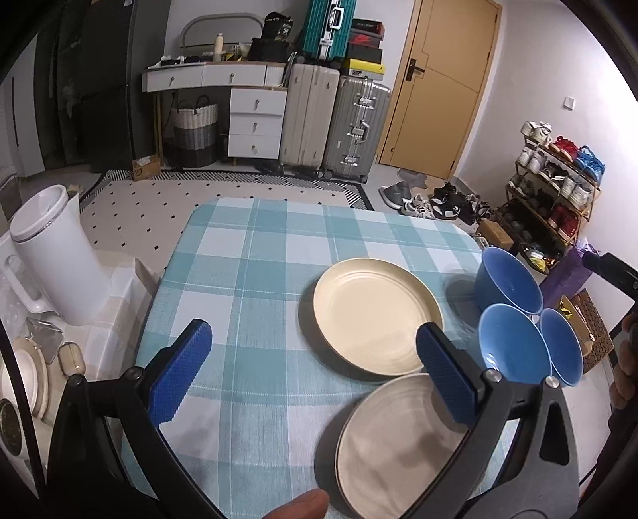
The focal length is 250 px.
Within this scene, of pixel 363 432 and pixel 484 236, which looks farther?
pixel 484 236

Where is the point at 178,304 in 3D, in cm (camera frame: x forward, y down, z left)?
(35.6, 9.1, 22.3)

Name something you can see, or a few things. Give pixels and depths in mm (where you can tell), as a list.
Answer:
- small table (255, 279): 429 mm
- white bin (56, 255)
- cream plate (375, 315): 405 mm
- tan door (439, 80): 1895 mm

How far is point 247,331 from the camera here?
34.9cm

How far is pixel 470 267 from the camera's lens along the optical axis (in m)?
0.570

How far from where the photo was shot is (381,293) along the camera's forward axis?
0.443 metres

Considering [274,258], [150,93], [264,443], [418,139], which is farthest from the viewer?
[418,139]

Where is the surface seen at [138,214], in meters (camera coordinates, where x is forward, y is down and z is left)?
(1.331, -0.234, 1.171)

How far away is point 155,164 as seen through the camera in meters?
1.634

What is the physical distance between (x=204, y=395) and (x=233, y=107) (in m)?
1.823

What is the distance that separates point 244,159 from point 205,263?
1.777 meters

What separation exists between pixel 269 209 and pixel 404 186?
6.083 feet

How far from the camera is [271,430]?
244 millimetres

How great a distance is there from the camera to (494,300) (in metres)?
0.377

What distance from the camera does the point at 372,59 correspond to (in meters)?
1.460

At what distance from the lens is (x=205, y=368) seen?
11.39 inches

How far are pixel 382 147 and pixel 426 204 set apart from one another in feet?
3.081

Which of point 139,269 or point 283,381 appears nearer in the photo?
point 283,381
